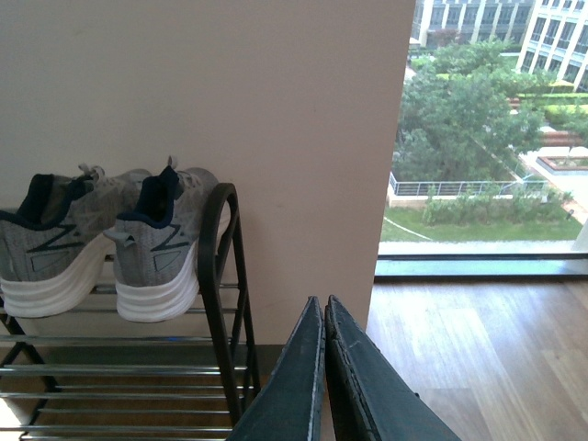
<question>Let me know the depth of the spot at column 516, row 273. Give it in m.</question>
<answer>Around 1.110 m</answer>
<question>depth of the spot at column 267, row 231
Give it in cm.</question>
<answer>Around 61.3 cm</answer>
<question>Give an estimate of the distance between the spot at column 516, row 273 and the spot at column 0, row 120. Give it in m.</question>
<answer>Around 1.286 m</answer>
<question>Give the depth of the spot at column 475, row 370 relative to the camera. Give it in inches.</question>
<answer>Around 34.9 in</answer>
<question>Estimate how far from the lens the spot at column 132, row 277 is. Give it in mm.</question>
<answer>Around 324 mm</answer>
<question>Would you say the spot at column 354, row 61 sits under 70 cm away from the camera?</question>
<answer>Yes</answer>
